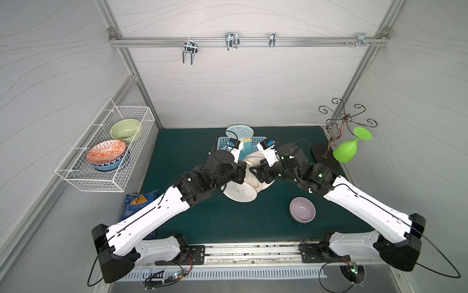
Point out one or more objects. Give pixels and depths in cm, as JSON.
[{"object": "green plastic wine glass", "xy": [346, 151], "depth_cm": 81.5}]
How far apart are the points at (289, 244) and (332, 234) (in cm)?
20.8
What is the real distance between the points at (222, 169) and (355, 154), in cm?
67.1
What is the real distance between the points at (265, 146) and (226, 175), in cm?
17.8
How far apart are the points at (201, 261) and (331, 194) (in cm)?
60.0
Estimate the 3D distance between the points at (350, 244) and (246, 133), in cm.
72.1
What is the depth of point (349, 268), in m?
0.734
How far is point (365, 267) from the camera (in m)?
0.721
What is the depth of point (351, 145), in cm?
79.6
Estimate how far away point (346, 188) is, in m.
0.464
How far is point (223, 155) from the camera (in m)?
0.501
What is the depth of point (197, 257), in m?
0.742
